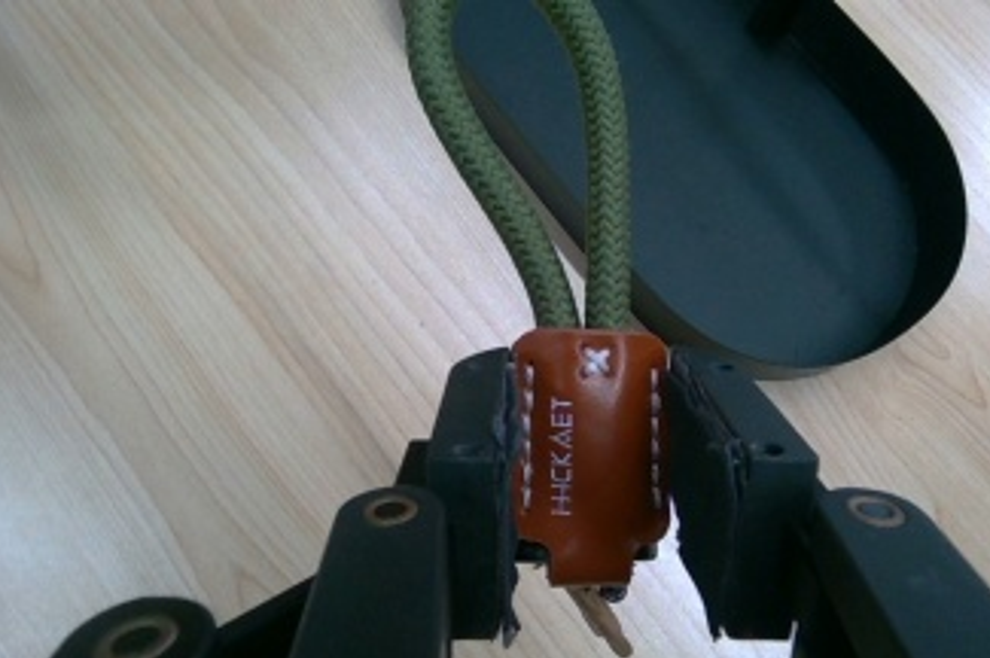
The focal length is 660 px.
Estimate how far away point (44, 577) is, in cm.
23.6
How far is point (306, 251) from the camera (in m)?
0.272
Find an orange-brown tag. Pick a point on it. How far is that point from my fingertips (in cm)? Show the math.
Where the fingertips would meet: pixel (587, 403), depth ≈ 11.2 cm
Orange-brown tag: pixel (592, 495), depth ≈ 9.6 cm
Ahead = object depth - fingertip depth = 9.6 - 11.2 = -1.6 cm
Right of the fingertips ≈ 0.0 cm
Down from the fingertips ≈ 1.2 cm
Straight-line distance = √(ahead² + right² + down²) = √((-1.6)² + 0.0² + 1.2²) = 2.0 cm
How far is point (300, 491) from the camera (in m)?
0.251
